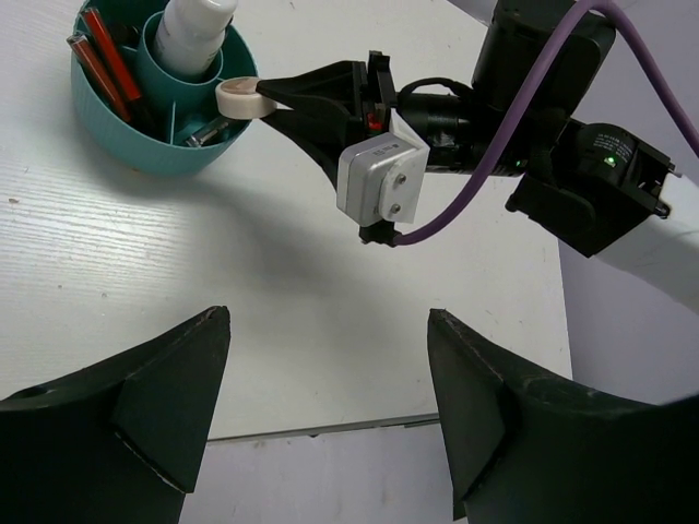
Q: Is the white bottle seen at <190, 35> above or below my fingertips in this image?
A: Above.
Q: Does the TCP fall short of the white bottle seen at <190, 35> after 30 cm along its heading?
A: No.
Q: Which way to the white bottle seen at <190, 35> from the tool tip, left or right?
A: Left.
